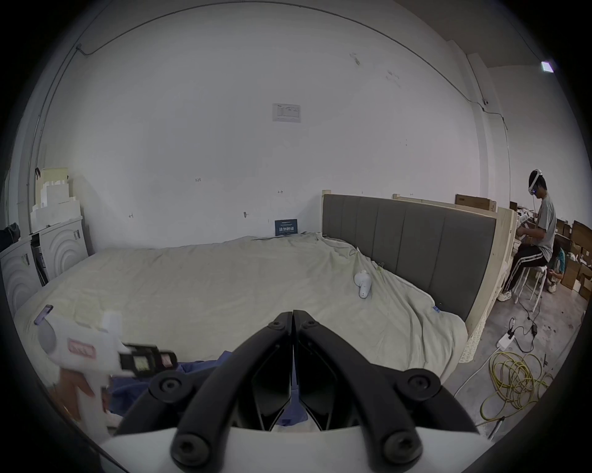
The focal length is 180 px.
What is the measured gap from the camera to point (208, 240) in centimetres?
120.9

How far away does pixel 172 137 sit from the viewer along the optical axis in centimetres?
94.2

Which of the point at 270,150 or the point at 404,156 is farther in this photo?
the point at 404,156

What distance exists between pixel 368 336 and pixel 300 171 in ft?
3.889

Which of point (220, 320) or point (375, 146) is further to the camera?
point (375, 146)

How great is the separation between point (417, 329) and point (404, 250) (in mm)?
287

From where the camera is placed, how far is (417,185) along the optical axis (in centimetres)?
164.2

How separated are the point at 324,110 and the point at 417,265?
1.348 metres

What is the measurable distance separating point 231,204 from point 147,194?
699 millimetres

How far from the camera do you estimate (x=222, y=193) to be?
1162mm

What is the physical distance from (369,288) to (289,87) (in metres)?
1.483

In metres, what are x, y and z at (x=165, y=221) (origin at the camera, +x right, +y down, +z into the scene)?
(-0.981, -0.119, 1.077)

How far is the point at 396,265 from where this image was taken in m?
0.582

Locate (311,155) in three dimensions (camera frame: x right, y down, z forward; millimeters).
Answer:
(117, -630, 1266)

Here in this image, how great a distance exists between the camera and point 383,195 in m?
1.536

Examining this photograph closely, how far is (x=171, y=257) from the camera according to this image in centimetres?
85.8

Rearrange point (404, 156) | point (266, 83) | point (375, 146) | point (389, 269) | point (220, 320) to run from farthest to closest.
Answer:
point (404, 156), point (375, 146), point (266, 83), point (389, 269), point (220, 320)

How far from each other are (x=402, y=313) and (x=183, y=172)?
1.453 meters

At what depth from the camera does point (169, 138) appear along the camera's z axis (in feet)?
3.072

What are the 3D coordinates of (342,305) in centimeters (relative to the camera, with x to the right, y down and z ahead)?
(13.9, 20.7, 49.5)

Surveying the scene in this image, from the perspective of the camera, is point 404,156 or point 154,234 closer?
point 154,234

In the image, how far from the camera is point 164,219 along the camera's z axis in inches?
42.23

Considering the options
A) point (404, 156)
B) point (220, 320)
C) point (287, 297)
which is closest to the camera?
point (220, 320)
